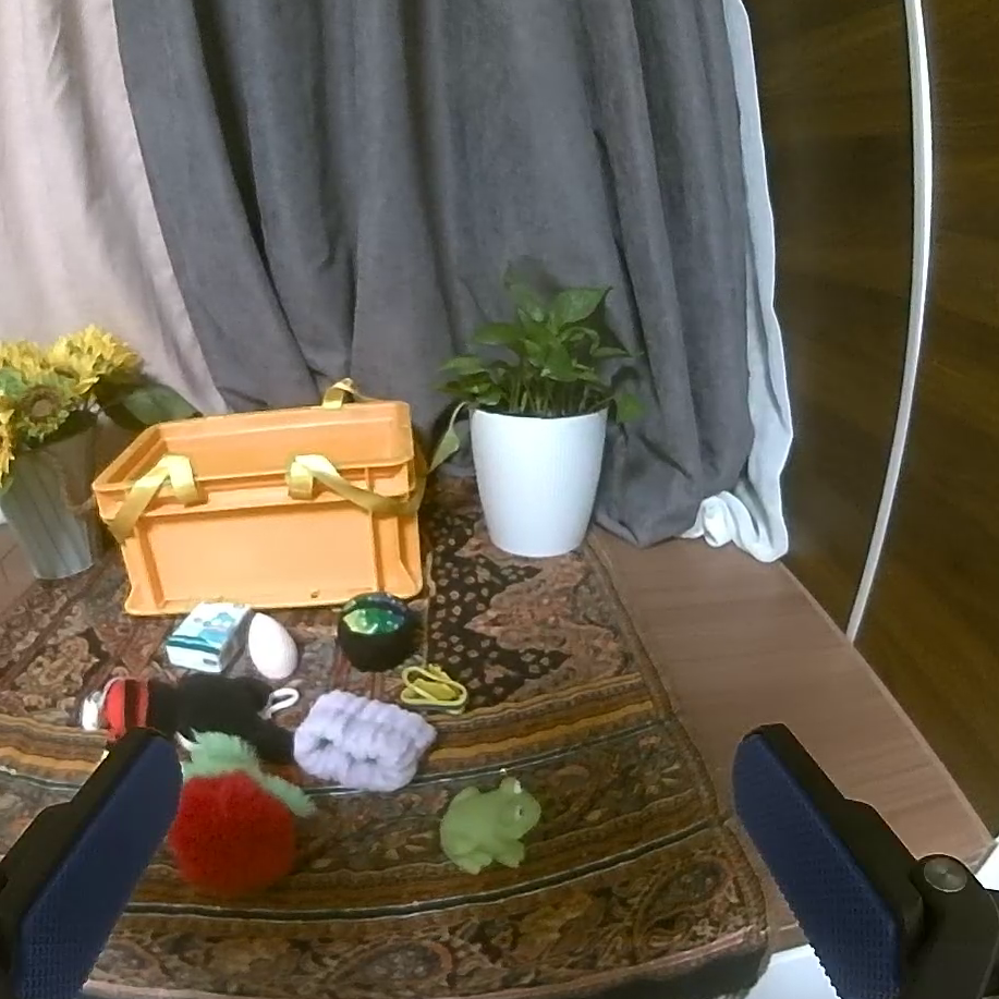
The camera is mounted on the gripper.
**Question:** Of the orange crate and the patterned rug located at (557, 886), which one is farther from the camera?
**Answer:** The orange crate is further away.

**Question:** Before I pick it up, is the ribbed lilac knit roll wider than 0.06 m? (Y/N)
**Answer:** Y

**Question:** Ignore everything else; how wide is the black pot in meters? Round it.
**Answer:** My estimate is 0.07 m.

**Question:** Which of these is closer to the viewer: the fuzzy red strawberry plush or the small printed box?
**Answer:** The fuzzy red strawberry plush is closer to the camera.

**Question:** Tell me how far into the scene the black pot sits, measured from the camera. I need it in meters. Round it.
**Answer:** The camera is 0.51 m from the black pot.

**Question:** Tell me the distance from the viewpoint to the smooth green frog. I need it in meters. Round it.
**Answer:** It's about 0.36 m away.

